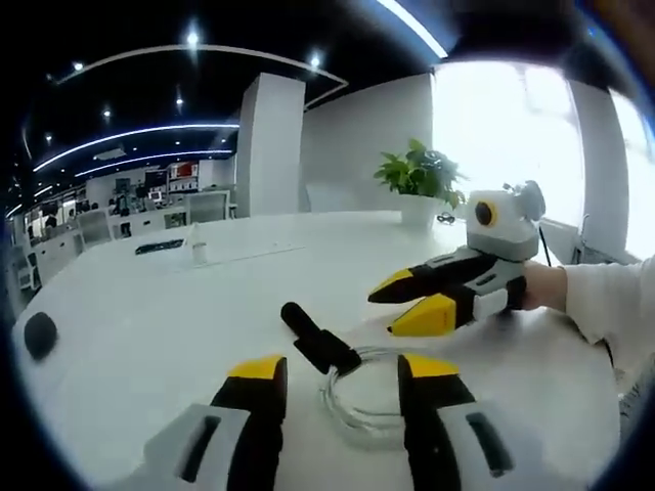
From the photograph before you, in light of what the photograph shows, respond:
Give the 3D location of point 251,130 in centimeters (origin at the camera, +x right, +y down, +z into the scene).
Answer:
(-107.3, -158.0, 216.9)

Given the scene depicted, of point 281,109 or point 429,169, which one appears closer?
point 429,169

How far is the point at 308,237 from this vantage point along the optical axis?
1.772 feet

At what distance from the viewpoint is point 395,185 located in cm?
79.2

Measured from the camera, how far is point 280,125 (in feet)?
7.620

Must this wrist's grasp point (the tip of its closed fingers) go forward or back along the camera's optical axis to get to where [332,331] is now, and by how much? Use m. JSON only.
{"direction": "forward", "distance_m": 0.061}

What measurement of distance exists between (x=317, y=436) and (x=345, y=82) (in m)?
3.497

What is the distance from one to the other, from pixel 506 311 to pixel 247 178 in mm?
2780

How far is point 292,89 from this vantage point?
2.204 meters

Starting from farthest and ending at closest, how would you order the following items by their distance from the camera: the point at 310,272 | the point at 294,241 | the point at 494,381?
the point at 294,241 → the point at 310,272 → the point at 494,381

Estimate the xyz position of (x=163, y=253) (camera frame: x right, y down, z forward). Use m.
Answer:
(-0.409, -0.013, 0.384)

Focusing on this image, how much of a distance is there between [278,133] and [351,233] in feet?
7.997

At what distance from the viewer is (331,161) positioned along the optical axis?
10.125ft

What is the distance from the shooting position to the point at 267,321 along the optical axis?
19.4 centimetres

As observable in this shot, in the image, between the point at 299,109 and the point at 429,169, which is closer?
the point at 429,169

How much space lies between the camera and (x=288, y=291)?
0.259 metres

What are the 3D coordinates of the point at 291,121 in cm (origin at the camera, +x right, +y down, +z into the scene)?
(-62.1, -180.5, 238.1)

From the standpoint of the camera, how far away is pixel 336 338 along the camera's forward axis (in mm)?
173

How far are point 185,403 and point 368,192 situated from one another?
2812mm

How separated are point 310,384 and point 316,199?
1.289 meters

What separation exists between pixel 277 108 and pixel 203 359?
9.707 feet

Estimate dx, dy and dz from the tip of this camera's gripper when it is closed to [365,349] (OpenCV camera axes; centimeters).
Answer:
(2.5, 2.2, 3.9)

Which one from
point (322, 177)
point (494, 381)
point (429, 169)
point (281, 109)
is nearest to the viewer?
point (494, 381)

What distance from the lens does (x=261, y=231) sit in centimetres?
60.5

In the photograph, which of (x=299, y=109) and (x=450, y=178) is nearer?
(x=450, y=178)

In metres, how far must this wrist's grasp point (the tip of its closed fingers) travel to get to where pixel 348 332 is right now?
0.063

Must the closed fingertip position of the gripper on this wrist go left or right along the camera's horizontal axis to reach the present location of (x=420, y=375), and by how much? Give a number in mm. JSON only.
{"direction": "right", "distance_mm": 39}
